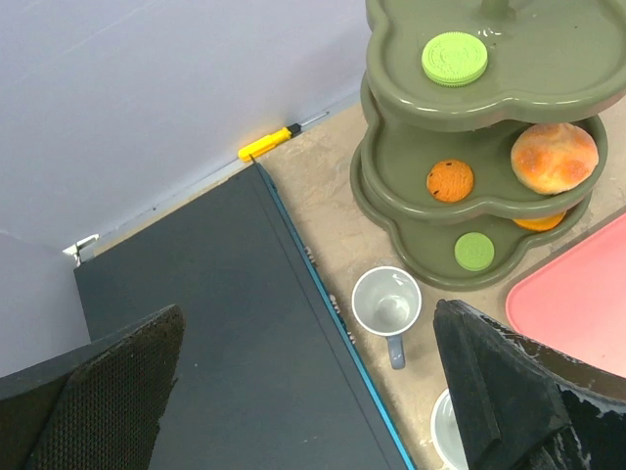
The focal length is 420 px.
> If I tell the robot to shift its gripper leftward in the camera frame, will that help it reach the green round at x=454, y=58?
no
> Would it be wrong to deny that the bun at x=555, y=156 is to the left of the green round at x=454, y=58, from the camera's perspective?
no
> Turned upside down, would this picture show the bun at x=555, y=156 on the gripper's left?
yes
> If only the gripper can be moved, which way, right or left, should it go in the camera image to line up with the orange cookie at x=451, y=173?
right
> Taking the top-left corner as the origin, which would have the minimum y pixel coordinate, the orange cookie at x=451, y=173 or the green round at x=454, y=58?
the green round
